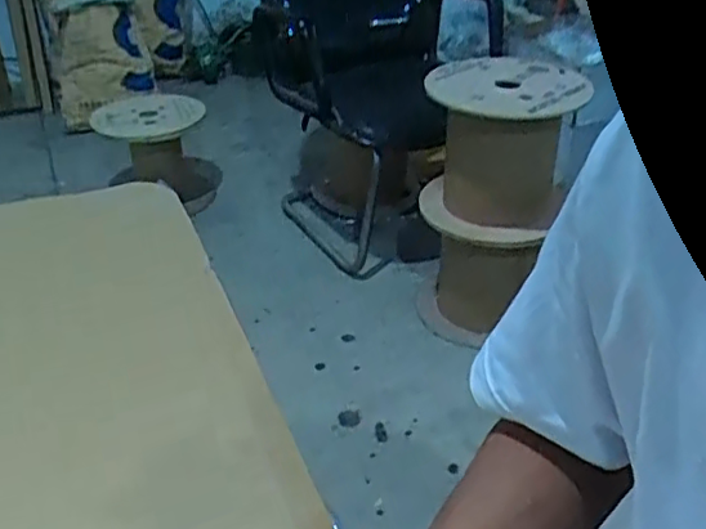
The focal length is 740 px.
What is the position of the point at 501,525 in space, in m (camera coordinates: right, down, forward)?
(0.082, 0.144, 0.410)

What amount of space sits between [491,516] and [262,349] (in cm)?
140.8

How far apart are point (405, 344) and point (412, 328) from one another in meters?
0.066

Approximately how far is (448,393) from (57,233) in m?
1.083

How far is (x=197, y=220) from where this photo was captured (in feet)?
7.546

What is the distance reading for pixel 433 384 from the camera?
5.751 feet

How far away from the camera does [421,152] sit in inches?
91.94

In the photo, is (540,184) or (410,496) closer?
(410,496)

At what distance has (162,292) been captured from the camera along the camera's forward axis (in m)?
1.076

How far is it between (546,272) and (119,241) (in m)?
0.673

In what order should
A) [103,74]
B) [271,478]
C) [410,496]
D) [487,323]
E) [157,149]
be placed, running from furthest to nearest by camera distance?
[103,74] → [157,149] → [487,323] → [410,496] → [271,478]

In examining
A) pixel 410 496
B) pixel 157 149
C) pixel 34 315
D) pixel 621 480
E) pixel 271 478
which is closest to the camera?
pixel 621 480

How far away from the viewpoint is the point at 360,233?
7.066 ft

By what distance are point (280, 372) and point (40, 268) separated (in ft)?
2.874

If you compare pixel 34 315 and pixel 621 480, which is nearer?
pixel 621 480

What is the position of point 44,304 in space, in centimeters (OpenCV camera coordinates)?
(-40.5, 5.2, 96.6)

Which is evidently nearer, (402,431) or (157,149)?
(402,431)

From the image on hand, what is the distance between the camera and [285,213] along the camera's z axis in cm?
243.2

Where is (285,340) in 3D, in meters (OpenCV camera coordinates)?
(-0.169, 0.190, 1.846)

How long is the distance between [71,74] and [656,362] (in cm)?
249.3

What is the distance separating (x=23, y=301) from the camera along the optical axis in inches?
37.01

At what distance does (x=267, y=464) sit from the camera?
1.792ft

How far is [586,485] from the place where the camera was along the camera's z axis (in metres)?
0.464
